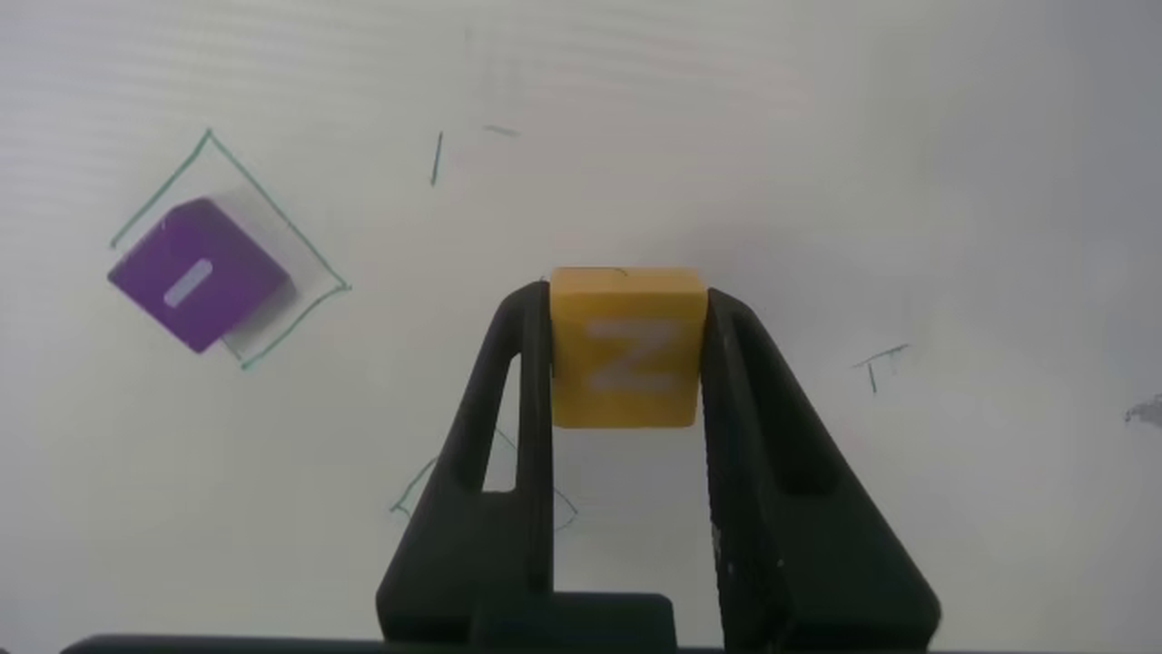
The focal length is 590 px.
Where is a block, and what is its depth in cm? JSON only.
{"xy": [627, 311], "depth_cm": 11.5}
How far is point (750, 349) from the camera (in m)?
0.11
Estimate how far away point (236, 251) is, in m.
0.16
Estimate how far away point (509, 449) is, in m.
0.19
